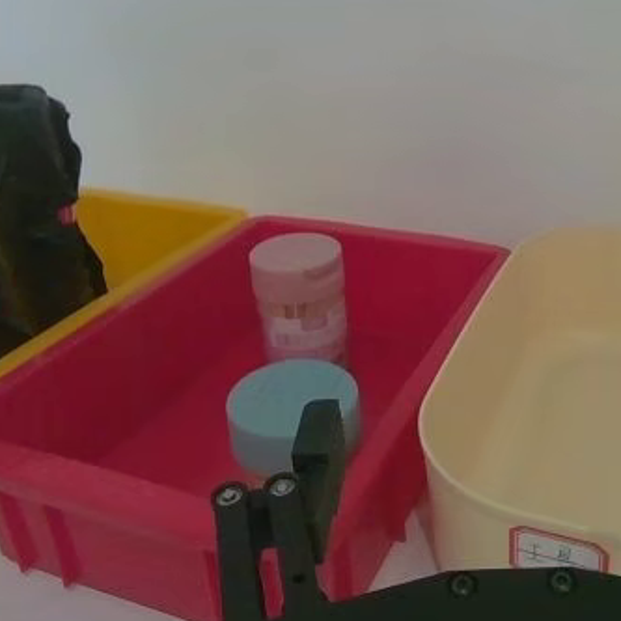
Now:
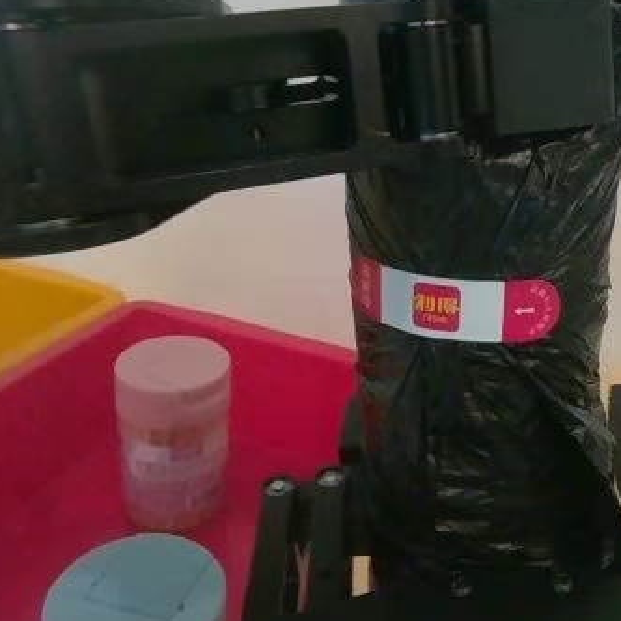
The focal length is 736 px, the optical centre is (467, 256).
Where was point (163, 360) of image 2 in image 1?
[286, 249]
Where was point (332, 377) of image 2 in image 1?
[425, 258]
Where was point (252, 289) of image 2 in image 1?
[351, 204]
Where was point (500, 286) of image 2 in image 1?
moved
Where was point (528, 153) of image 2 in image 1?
moved
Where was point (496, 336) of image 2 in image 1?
moved
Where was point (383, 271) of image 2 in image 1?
moved
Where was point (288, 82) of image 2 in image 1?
moved
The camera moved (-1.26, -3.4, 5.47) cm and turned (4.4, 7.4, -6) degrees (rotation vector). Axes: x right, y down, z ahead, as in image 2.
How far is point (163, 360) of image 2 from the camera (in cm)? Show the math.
Same point in image 1: (286, 249)
Lens distortion: small
Without the rotation = (286, 249) rotated by (-4.4, -7.4, 6) degrees = (180, 282)
Shift in y = 282 - 360 = -78 px
Pixels from centre = 282 - 256 = 26 px
Depth = (focal length * move down - pixels from centre * move ahead) / shift = (736 * (-3.4) - 26 * 5.47) / (-78) = (-2502.4 - 142.22) / (-78) = -2644.62 / (-78) = 33.9 cm
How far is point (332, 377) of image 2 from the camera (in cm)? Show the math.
Same point in image 1: (425, 258)
Lens distortion: small
Without the rotation = (425, 258) rotated by (-4.4, -7.4, 6) degrees = (325, 306)
Shift in y = 306 - 377 = -71 px
Pixels from centre = 306 - 256 = 50 px
Depth = (focal length * move down - pixels from centre * move ahead) / shift = (736 * (-3.4) - 50 * 5.47) / (-71) = (-2502.4 - 273.5) / (-71) = -2775.9 / (-71) = 39.1 cm
